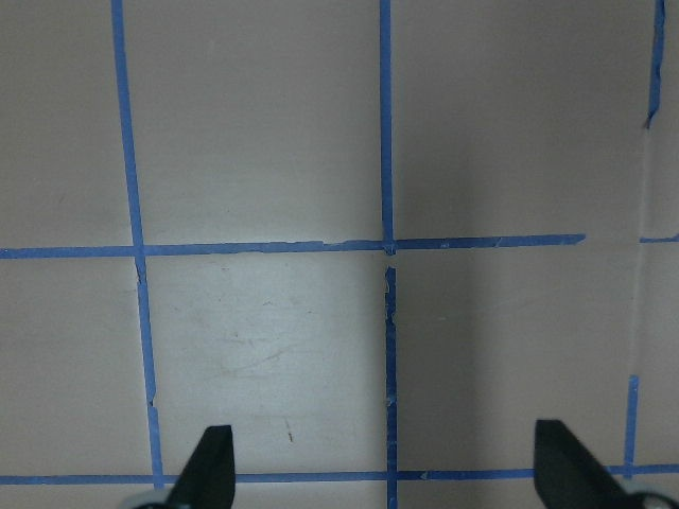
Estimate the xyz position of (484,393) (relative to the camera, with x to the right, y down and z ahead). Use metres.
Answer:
(0.141, 0.137, 0.491)

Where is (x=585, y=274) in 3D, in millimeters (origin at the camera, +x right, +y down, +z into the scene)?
(233, 17, 472)

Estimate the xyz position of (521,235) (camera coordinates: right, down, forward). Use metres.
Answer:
(0.170, -0.019, 0.467)

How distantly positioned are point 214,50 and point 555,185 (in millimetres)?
337

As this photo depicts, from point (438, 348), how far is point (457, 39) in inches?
11.37

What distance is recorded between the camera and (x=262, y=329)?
0.484 m

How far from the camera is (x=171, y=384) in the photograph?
0.494m

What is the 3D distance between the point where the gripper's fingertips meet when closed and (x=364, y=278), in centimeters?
31.7

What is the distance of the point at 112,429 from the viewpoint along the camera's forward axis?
50.2 centimetres

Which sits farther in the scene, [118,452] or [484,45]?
[118,452]

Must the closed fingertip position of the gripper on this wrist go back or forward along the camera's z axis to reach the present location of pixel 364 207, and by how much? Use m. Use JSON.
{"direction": "forward", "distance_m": 0.305}

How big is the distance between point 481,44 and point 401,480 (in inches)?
17.01

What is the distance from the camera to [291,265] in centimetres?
47.4

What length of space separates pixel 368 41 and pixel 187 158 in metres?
0.198

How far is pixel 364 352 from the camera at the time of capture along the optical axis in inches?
19.15

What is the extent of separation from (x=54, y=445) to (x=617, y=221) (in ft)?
1.980

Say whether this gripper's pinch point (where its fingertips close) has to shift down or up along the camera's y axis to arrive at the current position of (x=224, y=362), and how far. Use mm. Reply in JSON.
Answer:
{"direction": "down", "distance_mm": 48}

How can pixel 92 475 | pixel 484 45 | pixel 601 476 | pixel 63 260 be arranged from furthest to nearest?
pixel 92 475 > pixel 63 260 > pixel 484 45 > pixel 601 476

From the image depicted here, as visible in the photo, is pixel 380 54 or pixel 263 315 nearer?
pixel 380 54

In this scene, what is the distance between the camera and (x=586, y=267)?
0.471 metres

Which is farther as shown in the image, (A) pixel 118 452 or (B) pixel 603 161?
(A) pixel 118 452

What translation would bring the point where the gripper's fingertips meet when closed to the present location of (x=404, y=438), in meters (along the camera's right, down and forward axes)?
(0.051, 0.127, 0.339)

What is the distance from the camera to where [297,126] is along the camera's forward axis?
454 mm

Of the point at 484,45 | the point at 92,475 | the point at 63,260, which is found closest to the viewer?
the point at 484,45

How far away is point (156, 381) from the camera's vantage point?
1.619ft

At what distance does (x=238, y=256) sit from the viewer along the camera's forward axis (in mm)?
473

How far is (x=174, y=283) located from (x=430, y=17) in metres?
0.343
